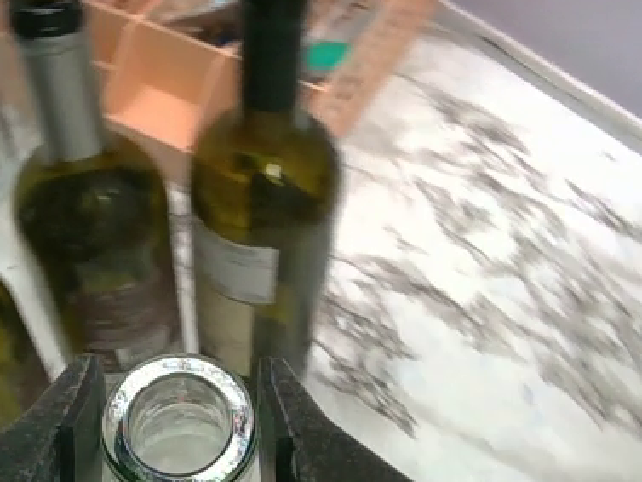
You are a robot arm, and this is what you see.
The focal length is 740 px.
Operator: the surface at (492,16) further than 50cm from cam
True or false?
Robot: true
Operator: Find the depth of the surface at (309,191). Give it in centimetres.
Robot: 32.3
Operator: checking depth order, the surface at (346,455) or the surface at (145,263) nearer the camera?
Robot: surface at (346,455)
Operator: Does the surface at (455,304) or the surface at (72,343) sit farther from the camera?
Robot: surface at (455,304)
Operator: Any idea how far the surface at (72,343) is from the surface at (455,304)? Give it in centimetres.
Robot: 27.9
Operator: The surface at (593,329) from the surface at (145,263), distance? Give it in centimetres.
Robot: 34.1
